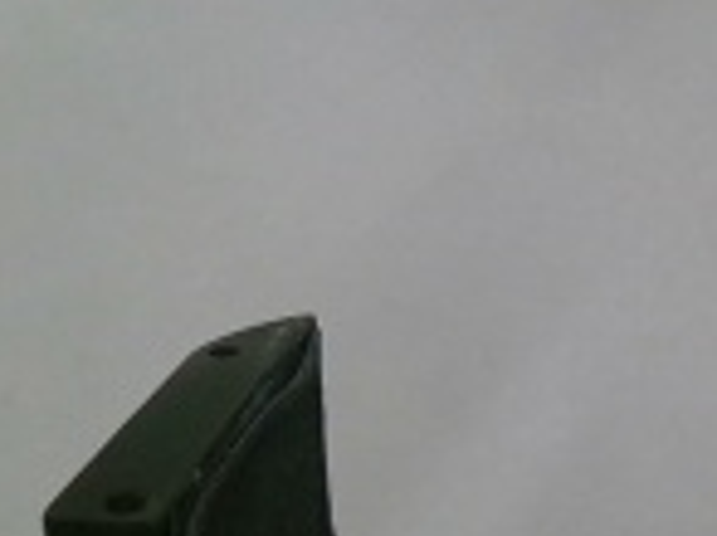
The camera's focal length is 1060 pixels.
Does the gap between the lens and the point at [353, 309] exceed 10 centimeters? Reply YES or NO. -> YES
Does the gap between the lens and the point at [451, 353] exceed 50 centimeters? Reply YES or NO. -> NO
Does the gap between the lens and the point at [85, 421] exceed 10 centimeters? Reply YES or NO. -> YES
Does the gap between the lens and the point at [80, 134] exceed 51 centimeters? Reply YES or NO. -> NO
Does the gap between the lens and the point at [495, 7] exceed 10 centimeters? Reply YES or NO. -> YES
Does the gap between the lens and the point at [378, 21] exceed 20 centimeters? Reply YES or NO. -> YES
